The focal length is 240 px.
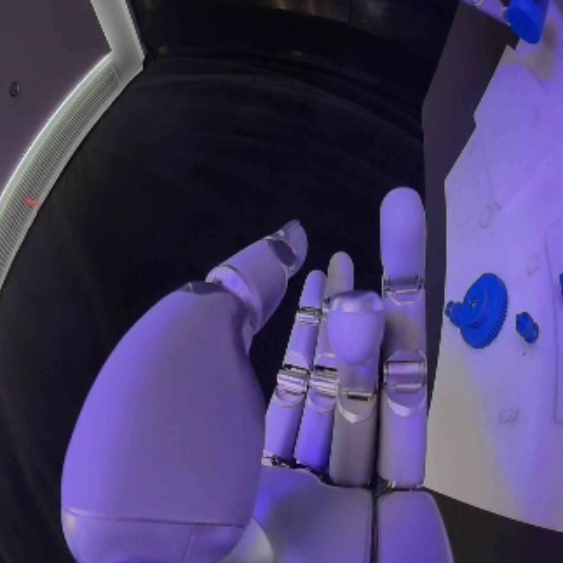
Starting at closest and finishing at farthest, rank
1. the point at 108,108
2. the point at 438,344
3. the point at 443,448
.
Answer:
the point at 443,448, the point at 438,344, the point at 108,108

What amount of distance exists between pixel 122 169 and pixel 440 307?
3.541 feet

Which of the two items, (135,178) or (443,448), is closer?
(443,448)

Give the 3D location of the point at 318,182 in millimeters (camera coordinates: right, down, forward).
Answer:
(120, -255, 741)

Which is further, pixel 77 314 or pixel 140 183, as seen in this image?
pixel 140 183

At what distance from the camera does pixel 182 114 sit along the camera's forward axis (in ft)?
2.97

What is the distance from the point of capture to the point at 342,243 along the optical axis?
66.2 centimetres

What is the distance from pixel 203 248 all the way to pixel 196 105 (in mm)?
637

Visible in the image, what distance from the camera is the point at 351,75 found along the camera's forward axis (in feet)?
3.32

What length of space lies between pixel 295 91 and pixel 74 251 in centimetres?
104.6

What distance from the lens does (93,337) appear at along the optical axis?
1.838 ft

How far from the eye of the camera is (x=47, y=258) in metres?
0.67

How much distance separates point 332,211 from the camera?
701mm

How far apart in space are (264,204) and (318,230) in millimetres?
173

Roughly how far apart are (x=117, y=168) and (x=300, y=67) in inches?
36.61

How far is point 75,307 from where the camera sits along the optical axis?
1.949 ft

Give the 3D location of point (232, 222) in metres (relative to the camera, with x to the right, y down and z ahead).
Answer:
(-0.141, -0.143, 0.686)

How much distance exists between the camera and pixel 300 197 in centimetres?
71.7

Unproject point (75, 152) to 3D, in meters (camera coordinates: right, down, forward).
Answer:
(-1.075, -0.622, 0.914)

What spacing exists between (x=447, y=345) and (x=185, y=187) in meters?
0.79

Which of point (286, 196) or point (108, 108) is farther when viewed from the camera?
point (108, 108)

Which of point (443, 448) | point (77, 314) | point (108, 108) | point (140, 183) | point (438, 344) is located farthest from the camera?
point (108, 108)

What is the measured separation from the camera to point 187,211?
0.70 meters
